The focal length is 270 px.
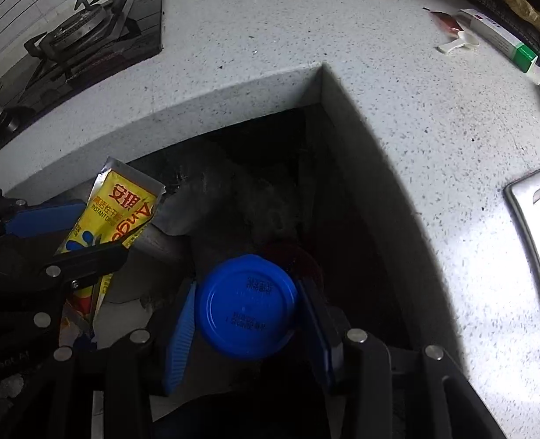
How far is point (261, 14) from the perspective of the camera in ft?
0.796

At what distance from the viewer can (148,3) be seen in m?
0.298

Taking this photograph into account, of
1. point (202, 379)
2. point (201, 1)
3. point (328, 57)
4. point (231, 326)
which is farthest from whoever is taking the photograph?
point (202, 379)

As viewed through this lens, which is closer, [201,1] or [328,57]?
[328,57]

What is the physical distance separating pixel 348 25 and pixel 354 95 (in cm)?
12.3

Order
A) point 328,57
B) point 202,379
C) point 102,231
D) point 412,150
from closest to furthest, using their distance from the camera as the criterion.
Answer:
point 102,231 → point 412,150 → point 328,57 → point 202,379

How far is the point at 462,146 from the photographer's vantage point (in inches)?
6.16

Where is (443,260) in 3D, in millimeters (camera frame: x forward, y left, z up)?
(131, -102, -24)

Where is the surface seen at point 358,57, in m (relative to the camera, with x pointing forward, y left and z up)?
(0.198, -0.082, 0.144)

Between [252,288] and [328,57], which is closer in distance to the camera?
[252,288]

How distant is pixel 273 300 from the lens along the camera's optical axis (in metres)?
0.103

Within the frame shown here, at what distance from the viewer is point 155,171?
47.9 cm

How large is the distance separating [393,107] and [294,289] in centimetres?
15.5

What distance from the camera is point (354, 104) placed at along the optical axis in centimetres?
17.7

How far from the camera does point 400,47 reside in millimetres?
203

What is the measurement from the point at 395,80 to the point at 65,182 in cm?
34.2

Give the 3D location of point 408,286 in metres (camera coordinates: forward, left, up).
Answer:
(0.159, -0.094, -0.045)

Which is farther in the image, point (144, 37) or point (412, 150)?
point (144, 37)

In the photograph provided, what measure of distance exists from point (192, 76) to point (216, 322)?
0.676 feet

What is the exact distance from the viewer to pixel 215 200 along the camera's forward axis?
0.502 meters

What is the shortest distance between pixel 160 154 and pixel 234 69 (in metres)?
0.348

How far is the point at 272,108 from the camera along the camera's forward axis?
9.27 inches

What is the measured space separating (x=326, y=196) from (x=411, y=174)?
24.1cm
